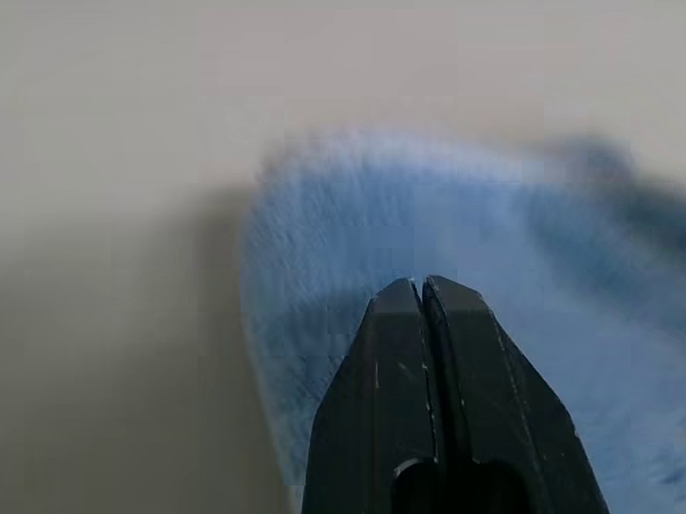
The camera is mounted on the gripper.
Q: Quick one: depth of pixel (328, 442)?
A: around 6.1 cm
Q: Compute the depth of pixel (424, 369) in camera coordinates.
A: around 6.8 cm
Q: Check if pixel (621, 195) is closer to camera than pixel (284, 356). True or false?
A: false
